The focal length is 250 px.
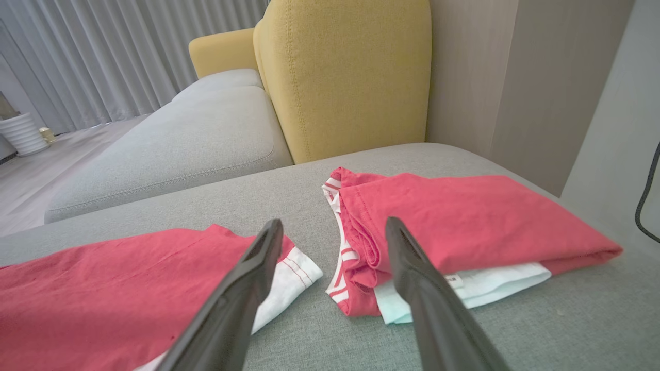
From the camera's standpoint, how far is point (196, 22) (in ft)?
9.475

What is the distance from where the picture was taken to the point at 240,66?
2.448m

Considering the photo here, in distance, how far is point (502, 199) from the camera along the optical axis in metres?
0.226

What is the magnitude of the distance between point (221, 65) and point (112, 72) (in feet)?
5.220

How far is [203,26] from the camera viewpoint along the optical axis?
2.923 meters

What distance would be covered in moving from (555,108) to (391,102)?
0.295m

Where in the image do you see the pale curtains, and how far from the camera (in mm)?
(103, 51), 2748 mm

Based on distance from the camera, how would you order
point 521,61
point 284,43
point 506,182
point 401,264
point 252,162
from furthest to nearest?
1. point 252,162
2. point 284,43
3. point 521,61
4. point 506,182
5. point 401,264

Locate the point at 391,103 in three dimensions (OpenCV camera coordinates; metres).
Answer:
(0.124, -0.210, 0.518)

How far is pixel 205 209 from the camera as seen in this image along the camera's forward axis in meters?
0.322

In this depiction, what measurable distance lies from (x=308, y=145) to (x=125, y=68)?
3653 millimetres

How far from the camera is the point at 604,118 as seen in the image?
47.1 cm

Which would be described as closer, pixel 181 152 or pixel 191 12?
pixel 181 152

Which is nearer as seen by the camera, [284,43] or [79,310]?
[79,310]

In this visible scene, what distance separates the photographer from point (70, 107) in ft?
9.575

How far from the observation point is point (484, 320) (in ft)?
0.567

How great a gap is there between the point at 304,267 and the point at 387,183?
111mm

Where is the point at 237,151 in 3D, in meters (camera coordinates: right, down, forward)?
(-0.216, -0.127, 0.590)
